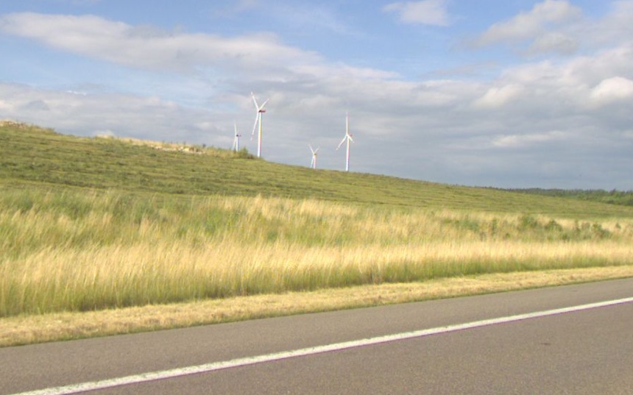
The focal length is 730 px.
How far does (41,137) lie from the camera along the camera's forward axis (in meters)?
70.9

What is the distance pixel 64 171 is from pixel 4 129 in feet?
108

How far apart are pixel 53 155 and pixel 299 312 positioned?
45.9 meters

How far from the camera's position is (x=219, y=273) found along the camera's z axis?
1680 centimetres

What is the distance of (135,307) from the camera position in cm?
1361

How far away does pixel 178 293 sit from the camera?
50.2ft

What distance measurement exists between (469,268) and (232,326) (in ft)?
49.1

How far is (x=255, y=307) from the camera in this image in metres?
13.1

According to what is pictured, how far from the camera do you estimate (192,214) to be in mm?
36867

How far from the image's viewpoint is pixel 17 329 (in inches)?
384

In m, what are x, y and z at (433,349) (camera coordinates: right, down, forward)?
(1.38, 1.80, 9.41)

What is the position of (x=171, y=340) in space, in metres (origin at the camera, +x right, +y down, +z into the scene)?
(-1.94, 1.84, 9.60)

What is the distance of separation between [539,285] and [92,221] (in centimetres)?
1470

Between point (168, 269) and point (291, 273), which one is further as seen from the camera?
point (291, 273)

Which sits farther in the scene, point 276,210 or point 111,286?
point 276,210

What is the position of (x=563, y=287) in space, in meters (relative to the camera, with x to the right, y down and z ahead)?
(6.27, 2.30, 20.75)

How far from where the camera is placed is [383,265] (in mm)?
21367

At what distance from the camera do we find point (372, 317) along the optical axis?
41.9 ft

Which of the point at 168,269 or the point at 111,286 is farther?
the point at 168,269

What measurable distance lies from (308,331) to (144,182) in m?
41.3

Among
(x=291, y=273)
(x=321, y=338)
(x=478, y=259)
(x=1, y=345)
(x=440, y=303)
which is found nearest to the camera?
(x=1, y=345)

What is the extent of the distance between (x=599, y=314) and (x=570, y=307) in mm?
1201

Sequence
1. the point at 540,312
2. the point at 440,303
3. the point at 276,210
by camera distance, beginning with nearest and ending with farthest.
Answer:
the point at 540,312, the point at 440,303, the point at 276,210
